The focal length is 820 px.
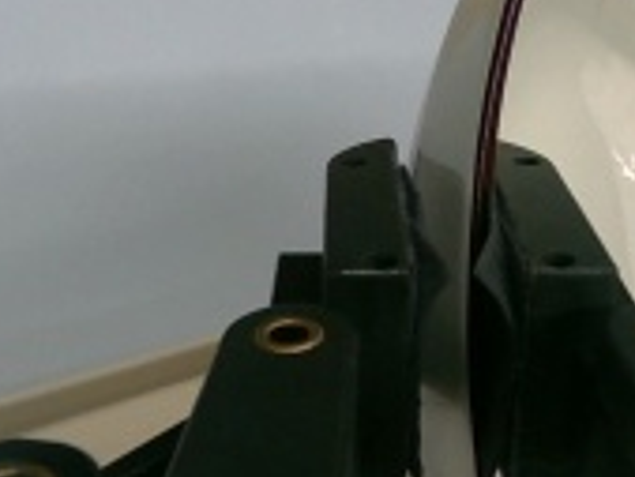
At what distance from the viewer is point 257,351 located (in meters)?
0.075

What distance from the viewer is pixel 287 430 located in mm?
65

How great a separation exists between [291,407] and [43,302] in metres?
0.177

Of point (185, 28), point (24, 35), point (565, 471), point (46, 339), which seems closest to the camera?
point (565, 471)

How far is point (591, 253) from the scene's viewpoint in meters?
0.087

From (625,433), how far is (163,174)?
0.213 meters

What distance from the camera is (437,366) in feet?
0.314

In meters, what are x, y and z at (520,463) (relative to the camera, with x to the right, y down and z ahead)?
(0.022, 0.024, 0.085)

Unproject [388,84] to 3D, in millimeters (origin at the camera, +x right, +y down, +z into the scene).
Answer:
(30, -63, 333)

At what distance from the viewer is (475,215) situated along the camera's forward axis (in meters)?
0.096

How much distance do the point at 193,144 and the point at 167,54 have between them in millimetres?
37

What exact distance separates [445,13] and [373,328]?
314 millimetres

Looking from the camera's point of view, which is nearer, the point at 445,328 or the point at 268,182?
the point at 445,328

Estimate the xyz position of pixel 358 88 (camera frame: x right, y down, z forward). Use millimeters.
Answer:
(17, -59, 324)

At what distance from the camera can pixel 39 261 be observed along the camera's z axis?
23.5cm

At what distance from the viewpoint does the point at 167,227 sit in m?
0.257

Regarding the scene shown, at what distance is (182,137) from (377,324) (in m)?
0.202

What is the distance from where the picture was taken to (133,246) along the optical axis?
0.250 meters

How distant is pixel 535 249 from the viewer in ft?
0.287

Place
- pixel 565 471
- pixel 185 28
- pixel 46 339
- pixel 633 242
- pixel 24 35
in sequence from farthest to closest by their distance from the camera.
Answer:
pixel 185 28, pixel 24 35, pixel 46 339, pixel 633 242, pixel 565 471

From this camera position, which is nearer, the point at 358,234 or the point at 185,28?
the point at 358,234

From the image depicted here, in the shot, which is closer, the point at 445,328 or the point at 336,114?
the point at 445,328
